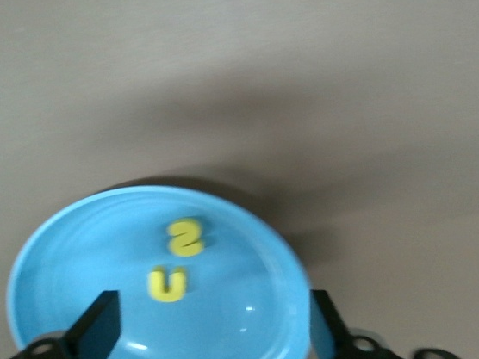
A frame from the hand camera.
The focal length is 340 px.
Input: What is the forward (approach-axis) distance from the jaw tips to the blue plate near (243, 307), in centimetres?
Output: approximately 6.5 centimetres
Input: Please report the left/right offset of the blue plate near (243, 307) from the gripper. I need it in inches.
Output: right: 0.6 inches
